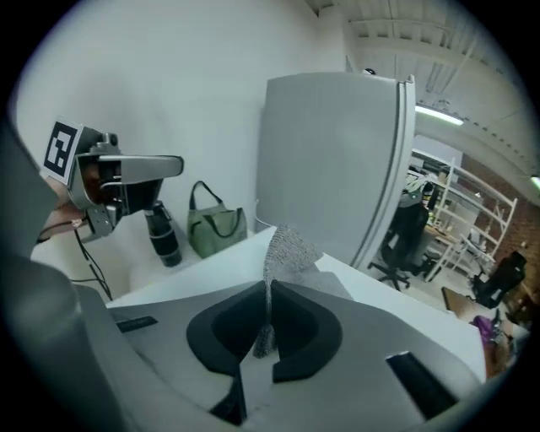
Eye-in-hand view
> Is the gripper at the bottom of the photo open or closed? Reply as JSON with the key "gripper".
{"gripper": "closed"}
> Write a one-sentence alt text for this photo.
A wide-angle view from a gripper holding a grey speckled piece of material over a white table, with a green bag against the wall and a workspace in the background.
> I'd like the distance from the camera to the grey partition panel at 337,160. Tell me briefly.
It's roughly 40.7cm from the lens.
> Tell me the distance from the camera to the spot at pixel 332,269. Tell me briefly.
The camera is 17.3cm from the spot at pixel 332,269.
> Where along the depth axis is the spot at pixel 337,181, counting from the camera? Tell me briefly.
The depth is 42.9cm.
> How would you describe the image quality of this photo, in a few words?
Slightly soft, with dark fisheye corners
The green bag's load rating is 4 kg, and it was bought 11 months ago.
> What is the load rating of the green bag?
The green bag's load rating is 4 kg.
